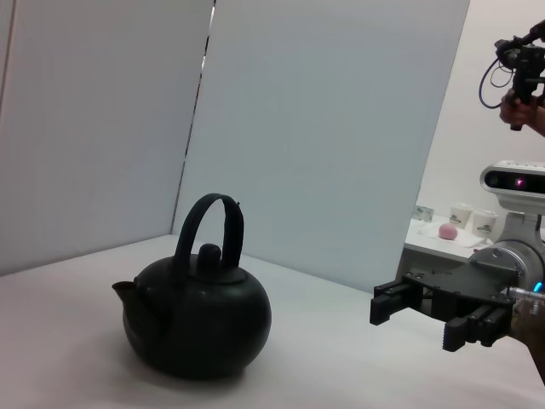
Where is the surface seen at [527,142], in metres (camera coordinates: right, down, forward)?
(1.121, -0.275, 2.253)

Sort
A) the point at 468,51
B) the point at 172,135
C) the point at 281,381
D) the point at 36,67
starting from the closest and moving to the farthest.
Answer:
1. the point at 281,381
2. the point at 36,67
3. the point at 172,135
4. the point at 468,51

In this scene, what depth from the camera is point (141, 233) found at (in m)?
0.849

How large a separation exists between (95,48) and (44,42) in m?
0.082

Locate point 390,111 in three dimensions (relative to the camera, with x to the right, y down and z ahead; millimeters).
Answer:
(188, -146, 794)

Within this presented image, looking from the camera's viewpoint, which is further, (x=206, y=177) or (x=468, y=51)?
(x=468, y=51)

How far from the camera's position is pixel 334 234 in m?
0.845

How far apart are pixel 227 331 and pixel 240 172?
490mm

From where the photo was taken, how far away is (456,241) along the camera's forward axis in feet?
6.943

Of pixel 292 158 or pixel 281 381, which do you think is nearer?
pixel 281 381

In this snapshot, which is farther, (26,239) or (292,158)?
(292,158)

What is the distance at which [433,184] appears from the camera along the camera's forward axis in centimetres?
241.2

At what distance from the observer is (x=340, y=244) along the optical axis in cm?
84.4

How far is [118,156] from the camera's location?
0.727m

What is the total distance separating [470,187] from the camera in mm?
2346

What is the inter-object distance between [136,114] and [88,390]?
1.440 ft

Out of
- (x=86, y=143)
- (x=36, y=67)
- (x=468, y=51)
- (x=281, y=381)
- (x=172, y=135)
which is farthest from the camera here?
(x=468, y=51)

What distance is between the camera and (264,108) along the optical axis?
2.819ft

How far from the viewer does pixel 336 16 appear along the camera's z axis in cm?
80.3

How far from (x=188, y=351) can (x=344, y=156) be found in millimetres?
489

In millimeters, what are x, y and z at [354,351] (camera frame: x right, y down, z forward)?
(98, 162, 583)

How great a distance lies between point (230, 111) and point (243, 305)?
508 millimetres

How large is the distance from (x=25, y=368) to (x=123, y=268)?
28.7 centimetres
